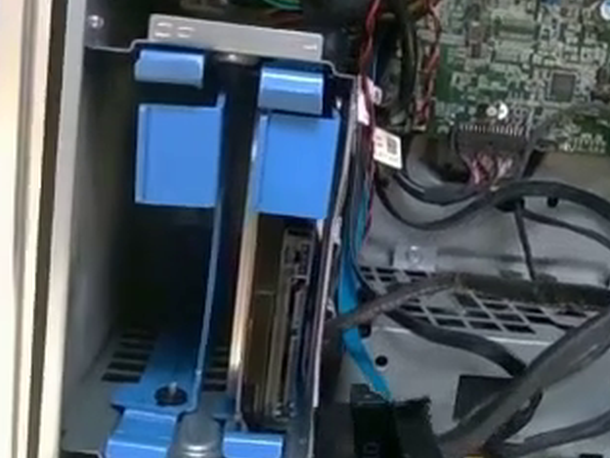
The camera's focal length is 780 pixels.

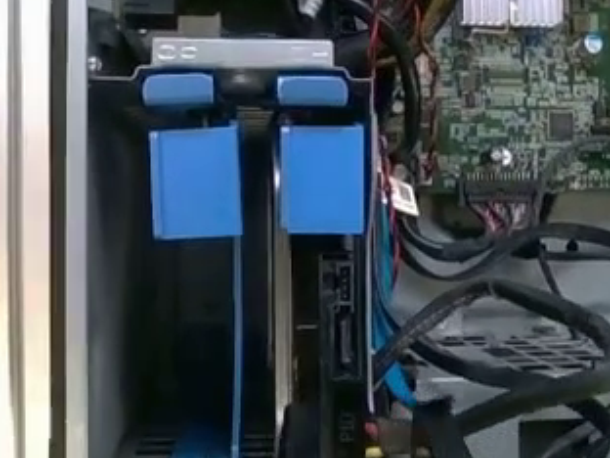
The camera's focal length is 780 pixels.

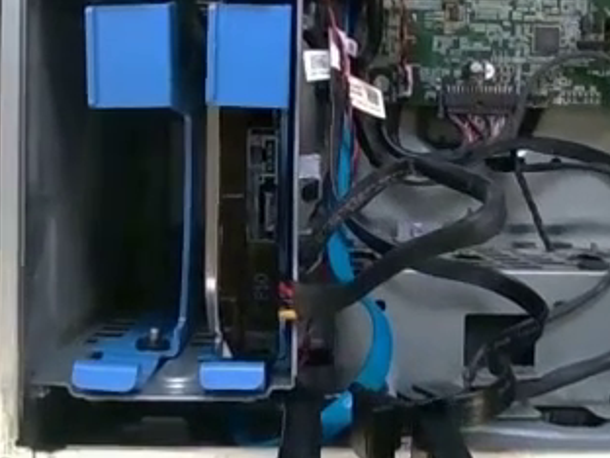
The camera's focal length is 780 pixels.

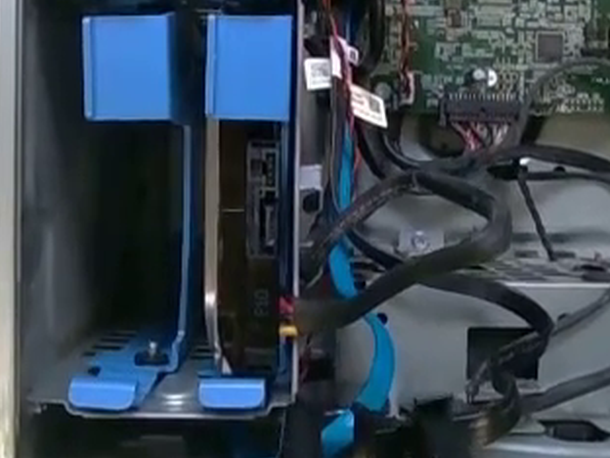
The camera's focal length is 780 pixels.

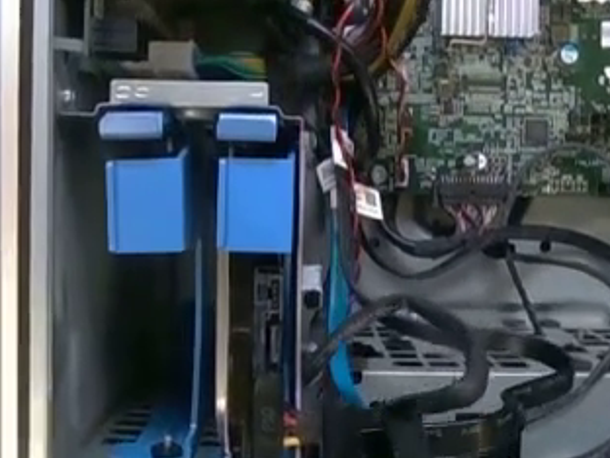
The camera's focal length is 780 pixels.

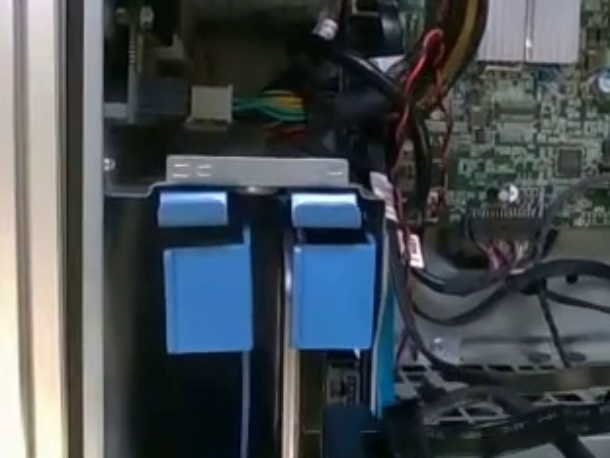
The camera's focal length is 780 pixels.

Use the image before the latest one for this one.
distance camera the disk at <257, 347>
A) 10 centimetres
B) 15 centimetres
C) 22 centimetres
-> C
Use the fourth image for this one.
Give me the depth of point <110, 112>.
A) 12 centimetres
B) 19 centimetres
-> B
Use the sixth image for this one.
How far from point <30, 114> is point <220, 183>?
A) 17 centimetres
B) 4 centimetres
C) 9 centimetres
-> A
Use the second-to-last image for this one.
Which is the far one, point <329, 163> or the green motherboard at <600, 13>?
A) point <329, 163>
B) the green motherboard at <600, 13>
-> B
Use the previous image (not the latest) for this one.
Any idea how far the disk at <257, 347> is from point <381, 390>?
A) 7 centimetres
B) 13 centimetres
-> A
